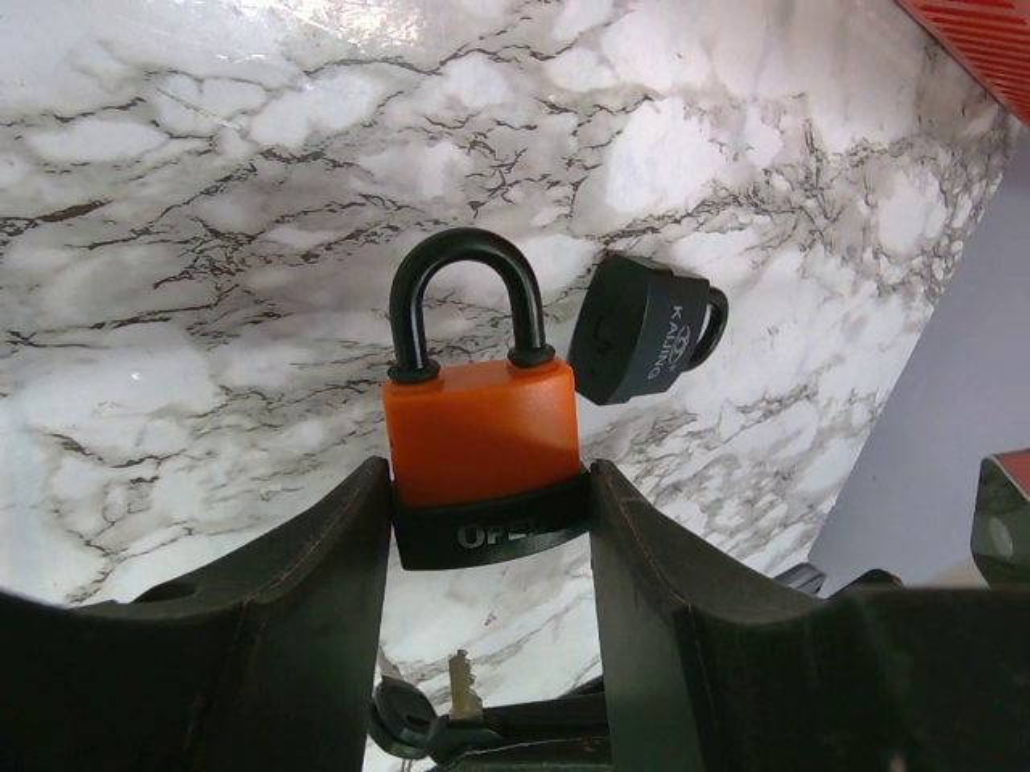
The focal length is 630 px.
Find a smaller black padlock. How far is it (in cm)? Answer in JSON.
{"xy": [652, 320], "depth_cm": 23.4}
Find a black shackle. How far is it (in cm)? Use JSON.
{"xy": [473, 245], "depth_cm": 12.0}
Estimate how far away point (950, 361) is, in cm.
54.0
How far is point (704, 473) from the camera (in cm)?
38.8
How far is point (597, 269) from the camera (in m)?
0.242
